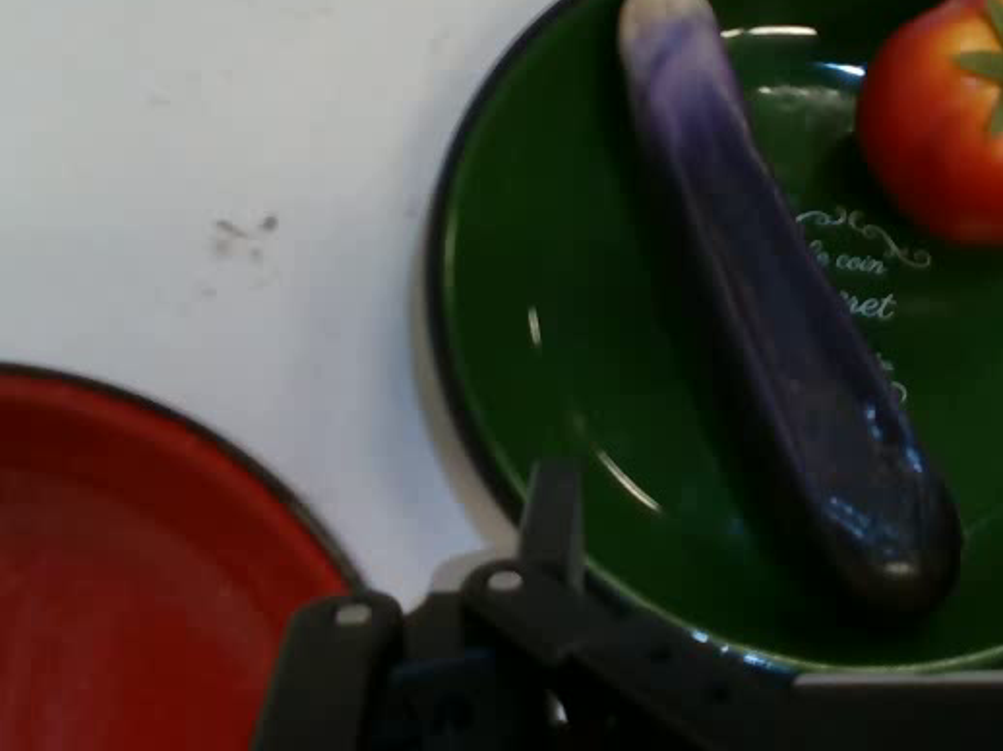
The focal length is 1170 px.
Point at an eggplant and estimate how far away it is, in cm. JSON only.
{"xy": [841, 455], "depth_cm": 29.5}
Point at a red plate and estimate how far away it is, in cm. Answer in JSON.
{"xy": [161, 558], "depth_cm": 29.5}
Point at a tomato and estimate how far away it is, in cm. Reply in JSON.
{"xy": [996, 111], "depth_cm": 30.9}
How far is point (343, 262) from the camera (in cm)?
34.1
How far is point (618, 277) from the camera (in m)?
0.342
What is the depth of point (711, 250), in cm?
31.3
